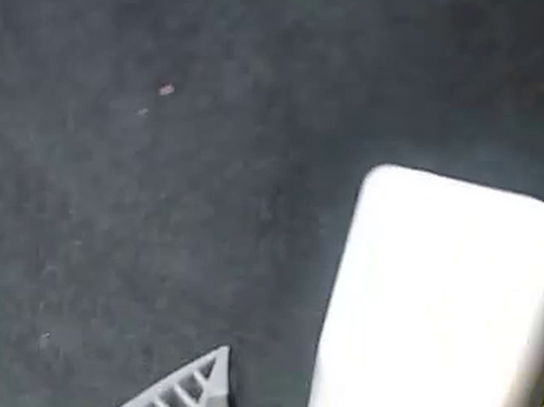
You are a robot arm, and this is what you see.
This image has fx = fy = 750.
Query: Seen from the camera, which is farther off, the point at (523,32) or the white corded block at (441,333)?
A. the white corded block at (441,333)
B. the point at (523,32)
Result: B
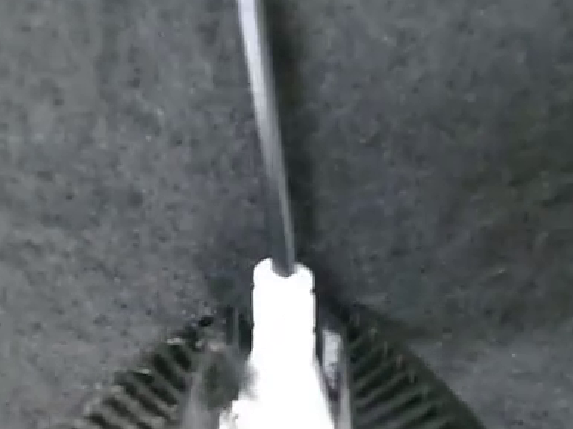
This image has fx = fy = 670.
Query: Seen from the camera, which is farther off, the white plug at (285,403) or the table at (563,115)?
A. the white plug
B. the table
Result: A
